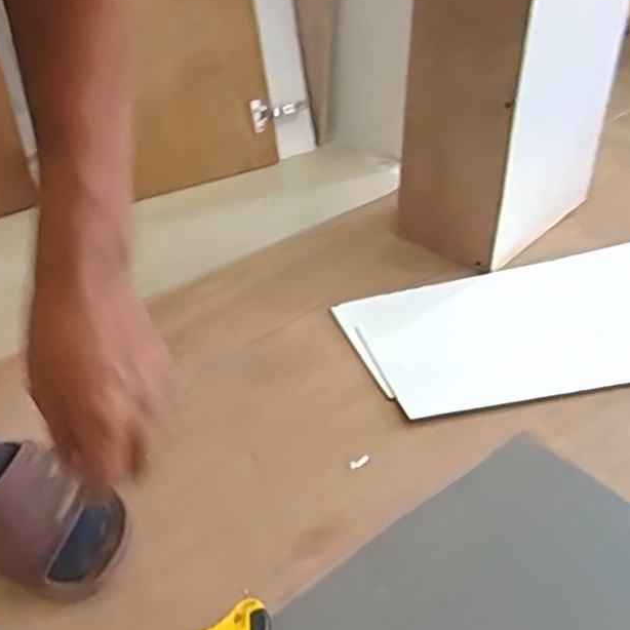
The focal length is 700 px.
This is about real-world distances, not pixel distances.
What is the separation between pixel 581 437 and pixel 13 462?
1.643 feet

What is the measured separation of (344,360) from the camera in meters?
0.76

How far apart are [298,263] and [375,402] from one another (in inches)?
23.17

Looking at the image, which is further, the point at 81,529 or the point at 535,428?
the point at 535,428

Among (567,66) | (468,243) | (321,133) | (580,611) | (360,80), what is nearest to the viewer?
(580,611)

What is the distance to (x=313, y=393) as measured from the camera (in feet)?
2.33

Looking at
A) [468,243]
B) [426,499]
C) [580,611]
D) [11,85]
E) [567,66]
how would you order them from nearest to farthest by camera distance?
[580,611] < [426,499] < [468,243] < [567,66] < [11,85]

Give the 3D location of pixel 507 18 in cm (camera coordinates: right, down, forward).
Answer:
(19.8, -30.9, 71.3)

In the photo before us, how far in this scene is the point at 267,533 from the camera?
0.60 meters

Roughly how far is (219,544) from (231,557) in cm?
1.7

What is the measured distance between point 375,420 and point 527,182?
24.00 inches

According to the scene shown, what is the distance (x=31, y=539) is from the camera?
560 millimetres

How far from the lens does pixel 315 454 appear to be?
0.66 m

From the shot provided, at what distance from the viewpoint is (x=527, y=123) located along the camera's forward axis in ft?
3.52

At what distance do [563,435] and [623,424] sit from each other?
6.2cm

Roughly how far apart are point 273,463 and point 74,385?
30.5 cm

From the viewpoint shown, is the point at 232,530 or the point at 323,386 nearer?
the point at 232,530

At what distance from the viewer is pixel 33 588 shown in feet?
1.77

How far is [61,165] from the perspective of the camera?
1.155ft

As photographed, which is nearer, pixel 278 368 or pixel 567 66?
pixel 278 368

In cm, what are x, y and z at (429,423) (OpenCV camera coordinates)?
(10.4, 9.7, 68.0)

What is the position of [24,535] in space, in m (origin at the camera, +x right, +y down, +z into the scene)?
(-0.234, 0.173, 0.561)

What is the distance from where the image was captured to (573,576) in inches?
22.55
